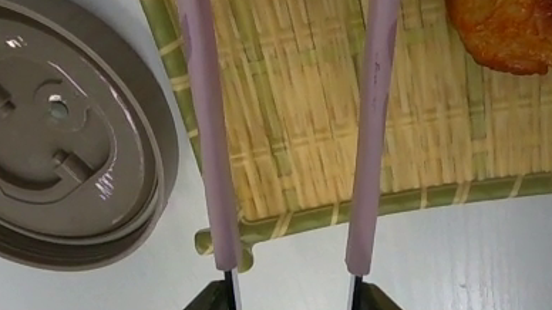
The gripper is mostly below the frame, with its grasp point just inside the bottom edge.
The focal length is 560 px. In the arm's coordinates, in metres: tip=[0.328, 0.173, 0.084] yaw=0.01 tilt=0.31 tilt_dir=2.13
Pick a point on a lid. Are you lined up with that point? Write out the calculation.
Lid: pixel (24, 124)
Where the gripper would land: (323, 176)
Offset right in the image ~ -0.118 m
Offset up in the image ~ 0.010 m
Image right, in the arm's axes = (cos(yaw), sin(yaw)) = (cos(0.01), sin(0.01)) = (1.000, 0.010)
Image up, in the arm's axes = (-sin(yaw), cos(yaw)) = (-0.010, 1.000)
Move = offset right * image right + offset up * image up = -0.118 * (1.000, 0.010) + 0.010 * (-0.010, 1.000) = (-0.118, 0.009) m
New position = tip + move = (0.328, 0.173) + (-0.118, 0.009) = (0.210, 0.182) m
Distance to move = sqrt((-0.118)**2 + 0.009**2) = 0.118 m
Lined up (within 0.02 m)? 0.118 >= 0.02, so no
